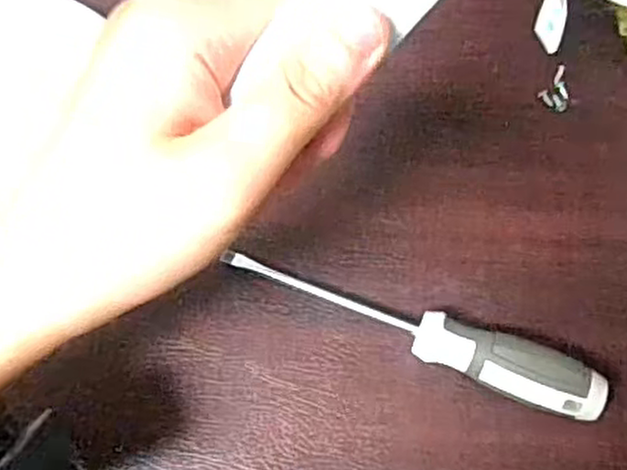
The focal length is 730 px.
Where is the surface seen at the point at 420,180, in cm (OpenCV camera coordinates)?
(5.7, -2.9, 38.3)

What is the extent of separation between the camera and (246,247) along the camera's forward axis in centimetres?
35.8

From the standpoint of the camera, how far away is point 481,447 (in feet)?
1.09

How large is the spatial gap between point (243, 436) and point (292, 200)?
0.12 m

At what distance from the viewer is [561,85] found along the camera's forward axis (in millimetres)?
399

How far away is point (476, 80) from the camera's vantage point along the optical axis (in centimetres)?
39.8

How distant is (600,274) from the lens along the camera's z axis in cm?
36.5

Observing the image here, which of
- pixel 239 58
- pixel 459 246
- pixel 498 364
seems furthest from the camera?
pixel 459 246

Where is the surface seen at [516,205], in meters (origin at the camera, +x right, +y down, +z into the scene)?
(0.108, -0.016, 0.381)

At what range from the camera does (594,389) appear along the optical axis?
0.32 m

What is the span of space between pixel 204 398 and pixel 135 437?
3.4cm

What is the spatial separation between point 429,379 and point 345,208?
0.317ft

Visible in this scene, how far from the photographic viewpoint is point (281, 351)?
0.35 metres

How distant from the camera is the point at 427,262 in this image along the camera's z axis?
366mm

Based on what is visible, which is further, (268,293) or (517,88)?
(517,88)

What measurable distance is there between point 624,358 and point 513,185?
0.343ft

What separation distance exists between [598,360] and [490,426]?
0.206 ft

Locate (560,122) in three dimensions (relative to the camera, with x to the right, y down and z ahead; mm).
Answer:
(137, -62, 396)

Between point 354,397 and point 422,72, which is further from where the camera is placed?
point 422,72

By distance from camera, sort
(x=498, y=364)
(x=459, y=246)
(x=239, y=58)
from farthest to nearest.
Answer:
(x=459, y=246) → (x=498, y=364) → (x=239, y=58)

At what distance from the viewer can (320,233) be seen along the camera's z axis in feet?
1.21

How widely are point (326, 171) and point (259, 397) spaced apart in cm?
12.1
